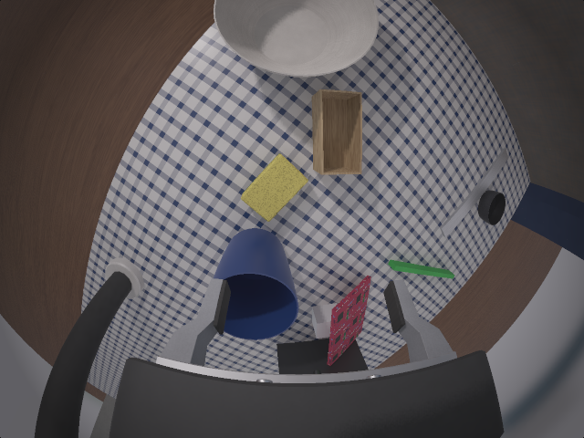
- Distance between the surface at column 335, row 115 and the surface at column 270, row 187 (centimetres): 14.8
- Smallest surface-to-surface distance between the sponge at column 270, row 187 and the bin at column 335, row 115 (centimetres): 1.7
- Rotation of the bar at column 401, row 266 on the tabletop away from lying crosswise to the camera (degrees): 16
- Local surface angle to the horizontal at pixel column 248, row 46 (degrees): 58
